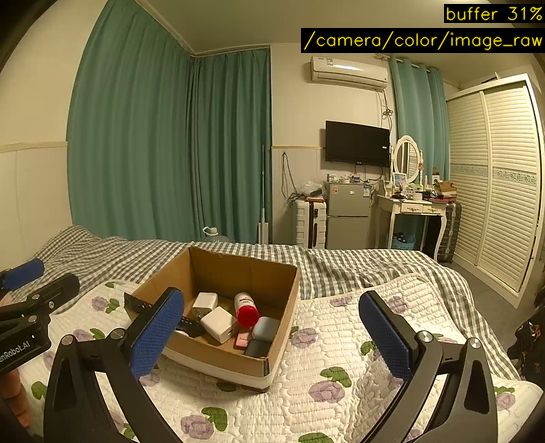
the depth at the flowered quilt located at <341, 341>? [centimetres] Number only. 30.1
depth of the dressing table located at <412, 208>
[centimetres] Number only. 165.3
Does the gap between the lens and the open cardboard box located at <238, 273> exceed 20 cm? yep
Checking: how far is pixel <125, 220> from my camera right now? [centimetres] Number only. 121.7
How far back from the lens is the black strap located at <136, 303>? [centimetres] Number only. 23.0
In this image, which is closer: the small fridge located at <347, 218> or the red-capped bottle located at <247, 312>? red-capped bottle
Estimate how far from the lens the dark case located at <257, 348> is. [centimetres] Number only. 26.5
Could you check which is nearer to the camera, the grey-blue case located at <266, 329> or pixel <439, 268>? grey-blue case located at <266, 329>
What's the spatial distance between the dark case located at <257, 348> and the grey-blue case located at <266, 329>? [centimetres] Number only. 4.3
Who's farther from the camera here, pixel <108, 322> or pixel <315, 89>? pixel <315, 89>
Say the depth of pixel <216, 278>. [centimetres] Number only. 39.9
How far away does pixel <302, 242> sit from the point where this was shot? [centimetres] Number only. 187.3
